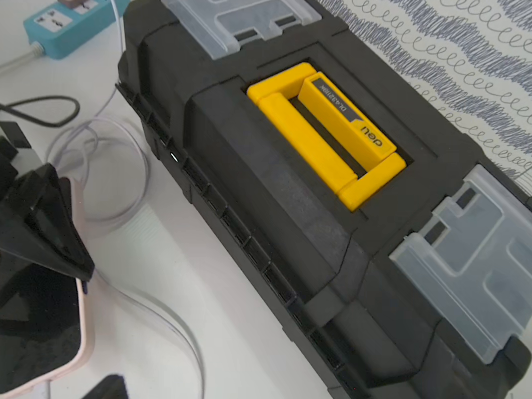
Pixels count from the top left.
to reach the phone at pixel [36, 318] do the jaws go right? No
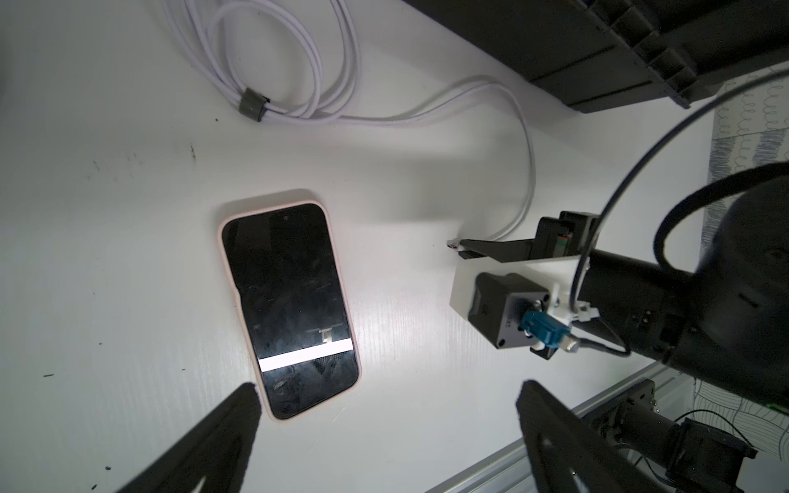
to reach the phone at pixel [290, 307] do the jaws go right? No
